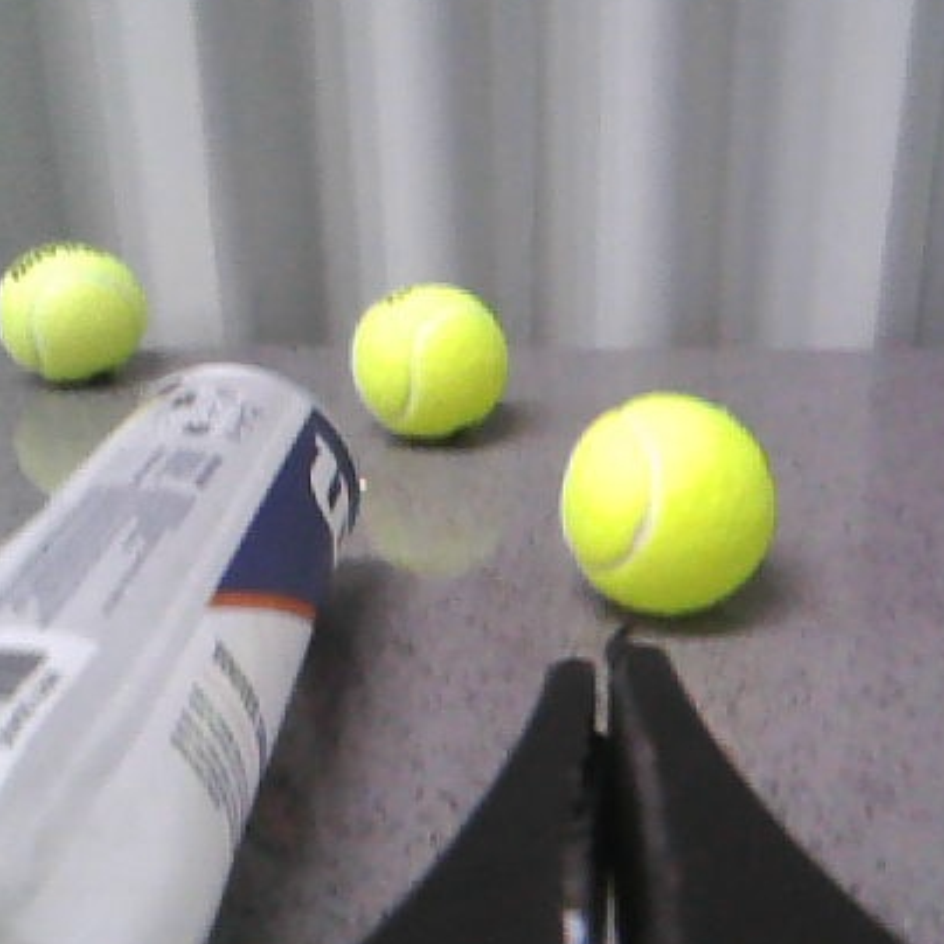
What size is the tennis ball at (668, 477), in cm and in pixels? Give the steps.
Actual size ≈ 6.7 cm
Opposite edges: (668, 393), (668, 613)
Apparent size = 613 - 393 = 220 px
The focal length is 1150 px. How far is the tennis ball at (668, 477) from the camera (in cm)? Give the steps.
Depth = focal length · actual size / apparent size = 1150 · 6.7 / 220 = 35.0 cm
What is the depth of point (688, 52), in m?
0.63
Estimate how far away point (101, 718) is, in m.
0.20
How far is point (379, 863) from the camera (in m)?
0.26
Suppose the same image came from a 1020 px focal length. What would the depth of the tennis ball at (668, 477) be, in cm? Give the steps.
Depth = focal length · actual size / apparent size = 1020 · 6.7 / 220 = 31.1 cm
